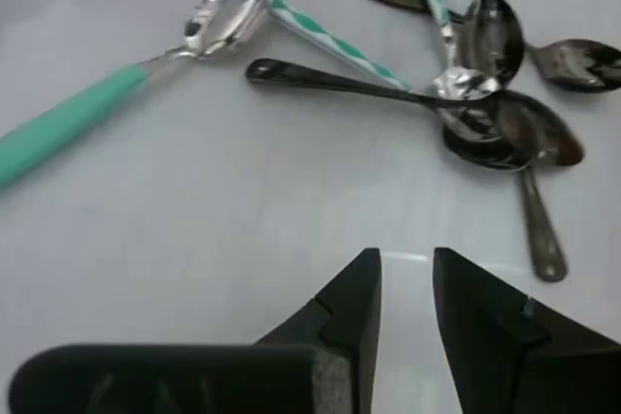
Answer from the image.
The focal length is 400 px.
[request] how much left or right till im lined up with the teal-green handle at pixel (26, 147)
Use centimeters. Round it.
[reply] That's 18 cm left.
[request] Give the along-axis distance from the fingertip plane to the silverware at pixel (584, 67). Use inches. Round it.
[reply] Close to 6 in.
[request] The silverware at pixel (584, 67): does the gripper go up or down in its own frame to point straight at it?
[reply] For pointing at the silverware at pixel (584, 67), the required vertical shift in the end effector's frame is up.
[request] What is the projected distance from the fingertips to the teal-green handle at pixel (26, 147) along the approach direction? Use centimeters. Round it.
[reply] The teal-green handle at pixel (26, 147) is 10 cm ahead.
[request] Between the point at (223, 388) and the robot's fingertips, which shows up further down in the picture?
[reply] The point at (223, 388) is further down in the picture.
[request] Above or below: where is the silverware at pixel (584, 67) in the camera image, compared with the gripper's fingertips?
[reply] The silverware at pixel (584, 67) appears above the gripper's fingertips in the camera image.
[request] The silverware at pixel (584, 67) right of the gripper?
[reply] Yep
